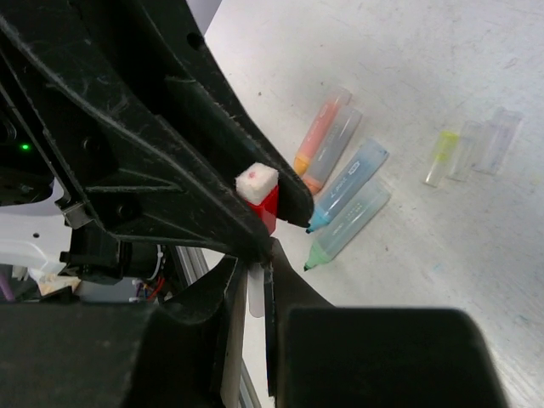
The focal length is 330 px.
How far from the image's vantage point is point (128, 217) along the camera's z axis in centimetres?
14.2

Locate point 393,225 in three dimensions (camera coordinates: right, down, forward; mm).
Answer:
(95, 13, 260)

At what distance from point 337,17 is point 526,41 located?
19.0cm

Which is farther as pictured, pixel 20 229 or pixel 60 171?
pixel 20 229

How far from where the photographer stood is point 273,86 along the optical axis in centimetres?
41.1

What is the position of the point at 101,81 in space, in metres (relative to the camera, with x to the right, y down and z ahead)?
(-0.054, -0.040, 0.104)

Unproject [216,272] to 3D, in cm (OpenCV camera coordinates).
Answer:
(-1.7, 1.9, 10.2)

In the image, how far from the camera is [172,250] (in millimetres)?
510

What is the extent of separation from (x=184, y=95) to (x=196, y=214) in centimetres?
4.8

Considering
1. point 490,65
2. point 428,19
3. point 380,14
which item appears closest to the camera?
point 490,65

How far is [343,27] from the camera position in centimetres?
34.2

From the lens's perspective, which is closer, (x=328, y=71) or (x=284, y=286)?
(x=284, y=286)

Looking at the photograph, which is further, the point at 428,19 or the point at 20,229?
the point at 20,229

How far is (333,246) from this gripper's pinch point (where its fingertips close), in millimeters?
149

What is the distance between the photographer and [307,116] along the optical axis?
0.36 meters

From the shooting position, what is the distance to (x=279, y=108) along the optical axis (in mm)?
394

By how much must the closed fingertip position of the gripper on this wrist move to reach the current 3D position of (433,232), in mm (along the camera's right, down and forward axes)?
(121, 0, 88)

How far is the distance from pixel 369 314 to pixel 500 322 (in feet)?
0.71

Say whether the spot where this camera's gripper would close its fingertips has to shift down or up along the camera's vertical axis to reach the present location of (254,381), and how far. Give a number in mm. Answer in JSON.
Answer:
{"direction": "down", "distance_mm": 160}

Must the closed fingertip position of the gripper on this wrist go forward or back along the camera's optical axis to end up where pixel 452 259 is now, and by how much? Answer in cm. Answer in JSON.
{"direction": "forward", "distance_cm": 7.5}

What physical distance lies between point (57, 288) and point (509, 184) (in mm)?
953

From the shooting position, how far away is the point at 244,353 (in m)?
0.36

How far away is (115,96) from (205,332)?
82mm

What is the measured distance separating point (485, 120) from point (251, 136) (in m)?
0.19

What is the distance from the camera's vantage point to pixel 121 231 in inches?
5.43

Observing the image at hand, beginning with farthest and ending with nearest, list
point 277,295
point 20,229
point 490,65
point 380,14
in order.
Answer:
1. point 20,229
2. point 380,14
3. point 490,65
4. point 277,295

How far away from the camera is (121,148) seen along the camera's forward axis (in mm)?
122
